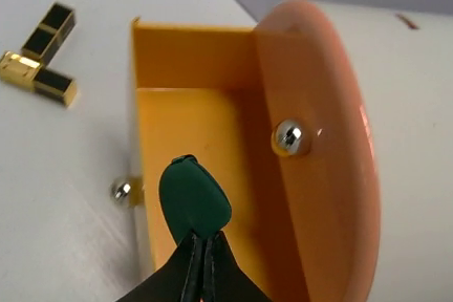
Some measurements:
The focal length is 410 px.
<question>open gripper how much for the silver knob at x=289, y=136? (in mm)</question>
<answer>19 millimetres</answer>
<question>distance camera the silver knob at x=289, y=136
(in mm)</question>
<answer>223 millimetres</answer>
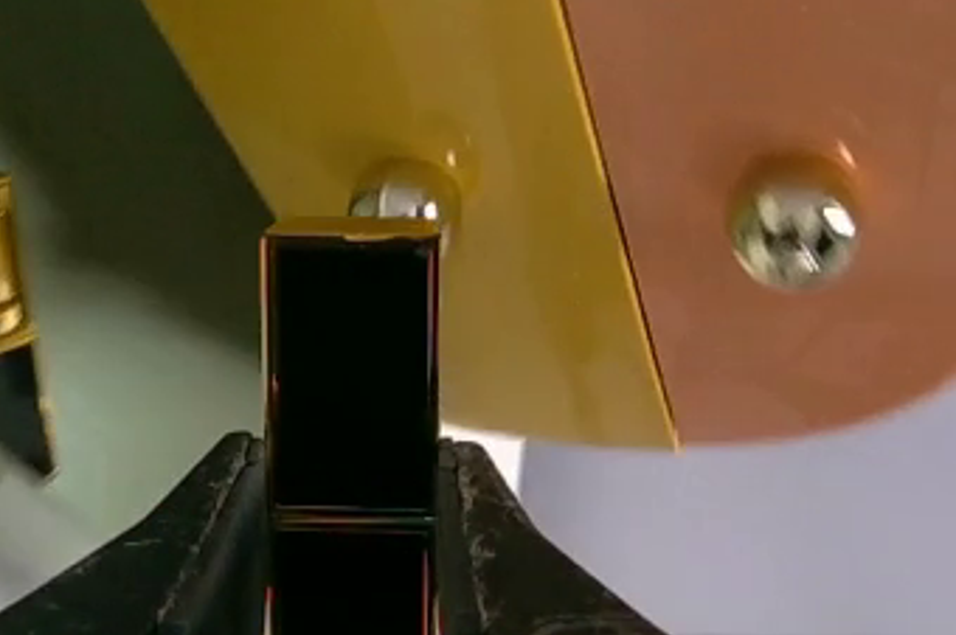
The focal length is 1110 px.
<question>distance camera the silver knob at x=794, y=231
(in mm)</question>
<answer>183 millimetres</answer>
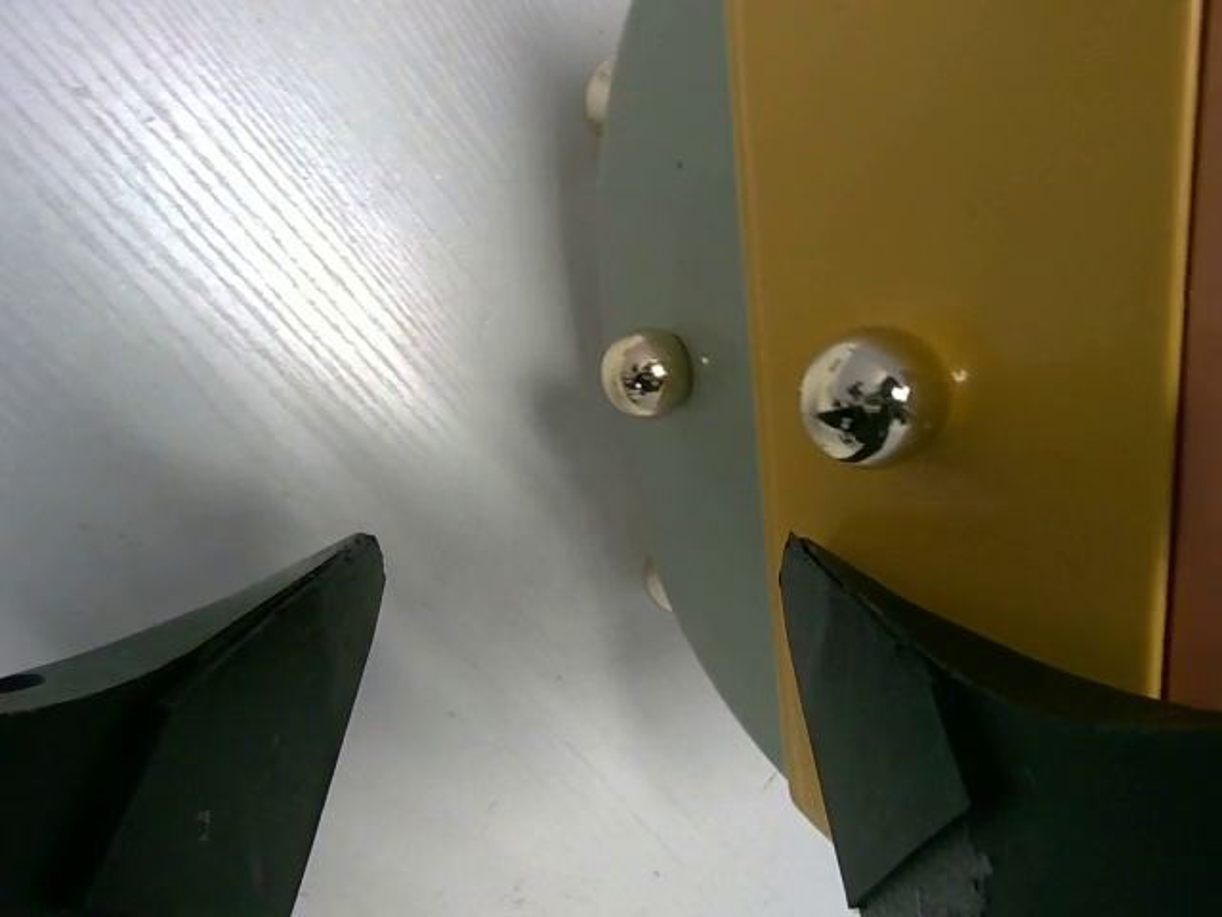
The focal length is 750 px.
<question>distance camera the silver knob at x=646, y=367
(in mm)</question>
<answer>182 millimetres</answer>
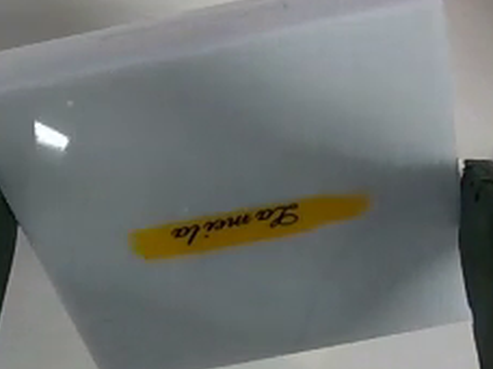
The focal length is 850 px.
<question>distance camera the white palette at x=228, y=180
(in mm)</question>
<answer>141 millimetres</answer>
